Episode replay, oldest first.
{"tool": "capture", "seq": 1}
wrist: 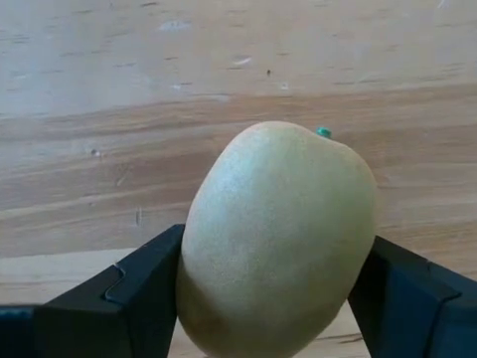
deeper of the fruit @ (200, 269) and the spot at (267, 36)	the spot at (267, 36)
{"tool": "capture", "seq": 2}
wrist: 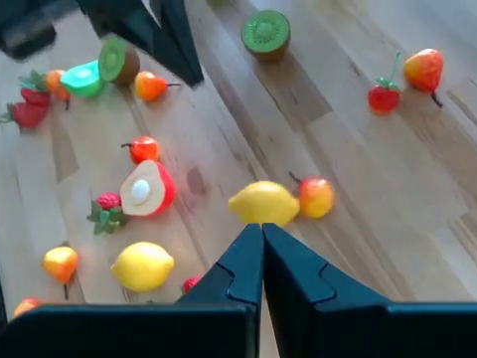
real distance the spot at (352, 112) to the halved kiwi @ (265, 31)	11.7 centimeters
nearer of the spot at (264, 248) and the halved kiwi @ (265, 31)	the spot at (264, 248)
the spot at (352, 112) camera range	30.6 centimeters
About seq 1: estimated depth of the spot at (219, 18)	10.4 centimeters
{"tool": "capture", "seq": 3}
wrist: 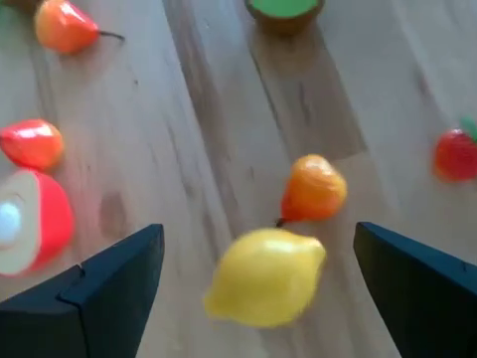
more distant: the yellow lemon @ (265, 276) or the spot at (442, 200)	the spot at (442, 200)
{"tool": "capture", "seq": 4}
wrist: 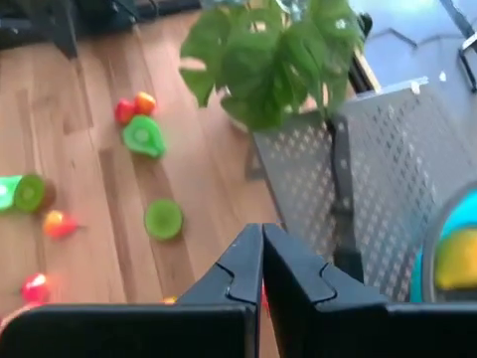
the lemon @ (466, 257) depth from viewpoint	25.5 centimeters
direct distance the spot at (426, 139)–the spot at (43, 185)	44.9 centimeters
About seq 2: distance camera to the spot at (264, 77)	34.2 centimeters
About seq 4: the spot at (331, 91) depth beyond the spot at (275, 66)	4.3 centimeters
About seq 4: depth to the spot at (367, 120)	33.9 centimeters
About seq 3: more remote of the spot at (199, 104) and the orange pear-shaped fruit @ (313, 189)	the spot at (199, 104)
